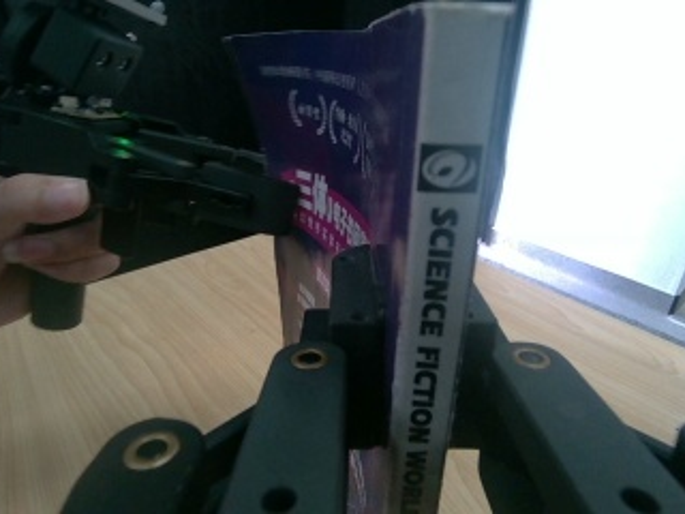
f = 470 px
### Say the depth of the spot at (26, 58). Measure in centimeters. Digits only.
19.0

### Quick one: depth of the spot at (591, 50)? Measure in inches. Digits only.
62.3

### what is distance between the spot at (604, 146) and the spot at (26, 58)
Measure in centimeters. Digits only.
181.9

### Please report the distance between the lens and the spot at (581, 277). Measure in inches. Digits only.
70.0

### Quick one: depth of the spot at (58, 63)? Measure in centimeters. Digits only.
19.8

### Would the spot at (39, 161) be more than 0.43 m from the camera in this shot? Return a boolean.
False

